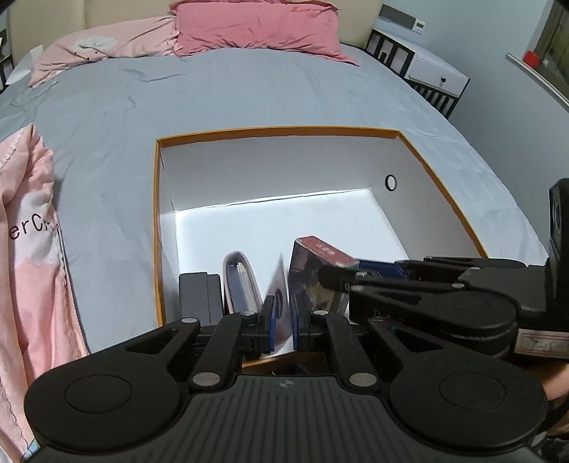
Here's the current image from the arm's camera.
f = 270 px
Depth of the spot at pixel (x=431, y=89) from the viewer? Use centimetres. approximately 109.0cm
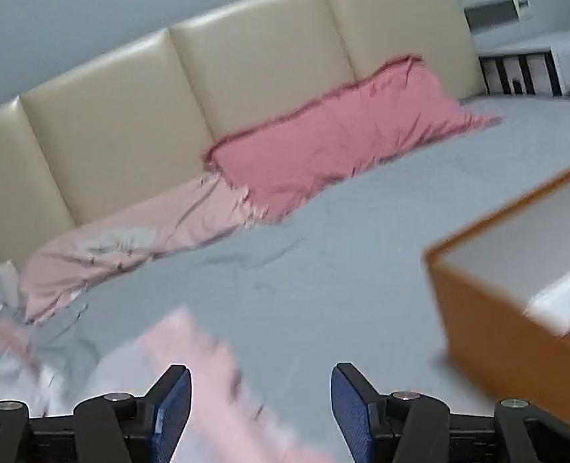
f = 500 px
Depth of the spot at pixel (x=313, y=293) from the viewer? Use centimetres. approximately 69.9cm
